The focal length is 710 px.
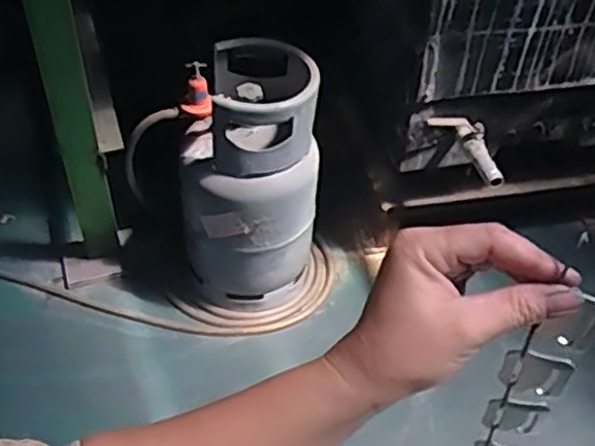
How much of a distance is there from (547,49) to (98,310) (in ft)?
3.795

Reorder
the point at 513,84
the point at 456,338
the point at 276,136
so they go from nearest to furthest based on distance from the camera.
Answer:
the point at 456,338 < the point at 276,136 < the point at 513,84

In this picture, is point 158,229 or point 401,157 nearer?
point 401,157

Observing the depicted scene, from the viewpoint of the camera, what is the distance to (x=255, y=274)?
1605 millimetres

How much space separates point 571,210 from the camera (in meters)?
1.889

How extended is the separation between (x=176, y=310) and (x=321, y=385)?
137.5 centimetres

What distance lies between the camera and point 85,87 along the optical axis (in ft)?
4.772

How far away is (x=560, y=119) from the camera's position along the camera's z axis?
1640 mm

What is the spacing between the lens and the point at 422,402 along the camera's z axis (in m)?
1.493

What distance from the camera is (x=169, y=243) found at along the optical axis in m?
1.823

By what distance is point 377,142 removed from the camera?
1590 millimetres

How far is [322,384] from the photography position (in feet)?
1.175

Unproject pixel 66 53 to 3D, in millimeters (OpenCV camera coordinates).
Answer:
(-458, -338, 1403)

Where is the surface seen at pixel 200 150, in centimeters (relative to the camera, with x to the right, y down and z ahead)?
(-20.2, -15.0, 147.7)

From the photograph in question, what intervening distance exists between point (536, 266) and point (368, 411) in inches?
4.36

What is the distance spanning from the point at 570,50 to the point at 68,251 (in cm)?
124.8

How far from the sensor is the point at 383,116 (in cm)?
153.1

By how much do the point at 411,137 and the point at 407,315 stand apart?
1.261 metres

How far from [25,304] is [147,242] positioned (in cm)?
33.1

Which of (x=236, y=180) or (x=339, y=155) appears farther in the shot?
(x=339, y=155)

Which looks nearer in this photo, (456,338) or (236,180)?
(456,338)

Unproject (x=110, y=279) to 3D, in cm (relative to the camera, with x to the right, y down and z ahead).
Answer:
(-45.4, 13.8, 171.9)

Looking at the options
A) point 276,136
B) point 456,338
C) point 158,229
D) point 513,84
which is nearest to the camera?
point 456,338
